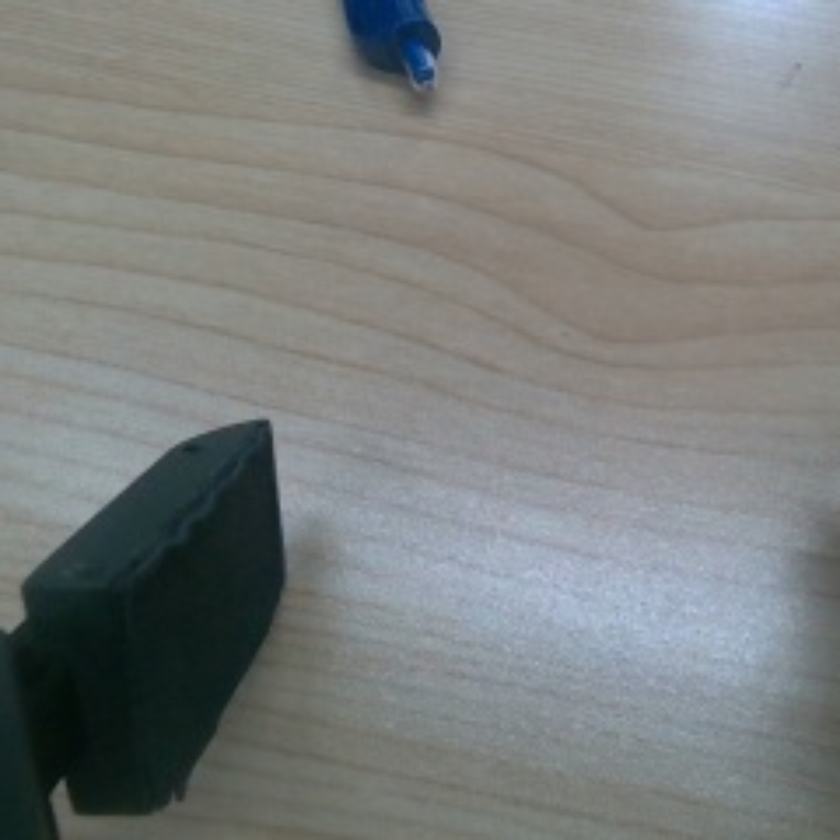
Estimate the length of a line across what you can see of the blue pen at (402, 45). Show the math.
Physical span ~ 1.7 cm
Edges: (358, 45), (439, 45)
Apparent span = 439 - 358 = 81 px
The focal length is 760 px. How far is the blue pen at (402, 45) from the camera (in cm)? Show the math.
Depth = focal length * physical span / apparent span = 760 * 1.7 / 81 = 16.0 cm
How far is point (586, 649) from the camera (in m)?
0.10
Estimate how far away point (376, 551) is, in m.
0.11
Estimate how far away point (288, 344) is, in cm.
12.3
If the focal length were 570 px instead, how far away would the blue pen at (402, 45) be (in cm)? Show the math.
Depth = focal length * physical span / apparent span = 570 * 1.7 / 81 = 12.0 cm
